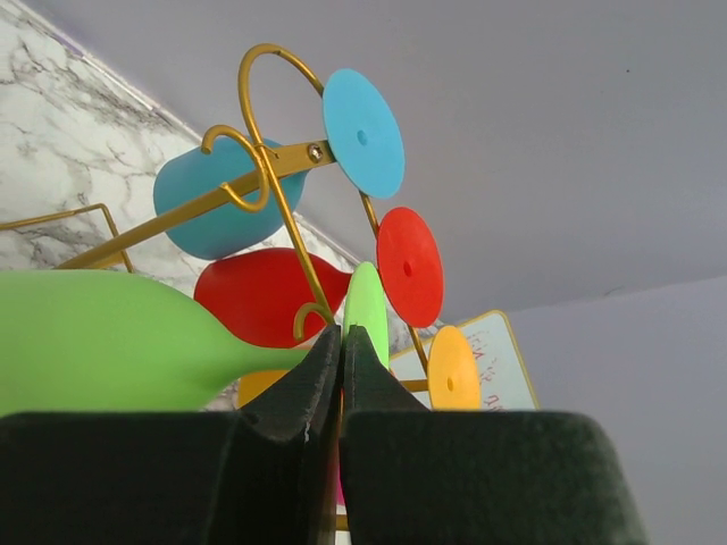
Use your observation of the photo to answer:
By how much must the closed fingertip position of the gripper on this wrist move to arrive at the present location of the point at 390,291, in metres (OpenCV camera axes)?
(0.020, -0.011, 0.107)

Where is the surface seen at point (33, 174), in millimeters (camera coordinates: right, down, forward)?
(-317, -98, 417)

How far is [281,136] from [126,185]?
0.20 meters

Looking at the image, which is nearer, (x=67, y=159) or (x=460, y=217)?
(x=67, y=159)

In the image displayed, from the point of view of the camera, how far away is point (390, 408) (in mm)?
79

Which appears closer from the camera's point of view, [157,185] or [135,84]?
[157,185]

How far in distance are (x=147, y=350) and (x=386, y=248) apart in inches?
5.51

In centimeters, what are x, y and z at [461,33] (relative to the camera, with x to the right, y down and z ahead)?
(9.4, -24.4, 44.0)

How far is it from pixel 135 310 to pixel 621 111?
545 mm

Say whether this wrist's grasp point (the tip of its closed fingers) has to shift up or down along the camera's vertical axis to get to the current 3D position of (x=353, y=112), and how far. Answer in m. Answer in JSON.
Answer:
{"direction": "up", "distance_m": 0.115}

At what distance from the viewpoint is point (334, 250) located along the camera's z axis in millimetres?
817

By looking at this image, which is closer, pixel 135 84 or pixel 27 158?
pixel 27 158

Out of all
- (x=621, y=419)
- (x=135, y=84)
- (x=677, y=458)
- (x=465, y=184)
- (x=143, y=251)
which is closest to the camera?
(x=143, y=251)

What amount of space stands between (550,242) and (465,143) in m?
0.31

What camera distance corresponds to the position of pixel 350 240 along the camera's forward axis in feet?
2.72

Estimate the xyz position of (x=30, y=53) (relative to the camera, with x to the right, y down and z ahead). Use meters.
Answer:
(-0.335, -0.223, 0.438)

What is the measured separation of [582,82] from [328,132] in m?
0.37

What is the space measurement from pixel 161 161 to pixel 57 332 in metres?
0.44

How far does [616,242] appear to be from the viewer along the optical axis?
2.514 feet

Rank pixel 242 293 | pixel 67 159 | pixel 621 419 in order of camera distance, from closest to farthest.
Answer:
pixel 242 293 → pixel 67 159 → pixel 621 419

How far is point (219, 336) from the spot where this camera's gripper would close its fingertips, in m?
0.06

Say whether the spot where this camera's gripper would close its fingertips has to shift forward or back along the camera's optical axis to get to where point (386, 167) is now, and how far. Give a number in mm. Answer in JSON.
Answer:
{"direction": "forward", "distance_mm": 125}

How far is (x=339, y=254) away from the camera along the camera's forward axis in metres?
0.83

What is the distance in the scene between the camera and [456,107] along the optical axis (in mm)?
524

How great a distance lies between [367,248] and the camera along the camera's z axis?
85.2 cm

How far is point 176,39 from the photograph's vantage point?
0.48 meters

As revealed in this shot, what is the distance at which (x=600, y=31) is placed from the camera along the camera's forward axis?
420mm
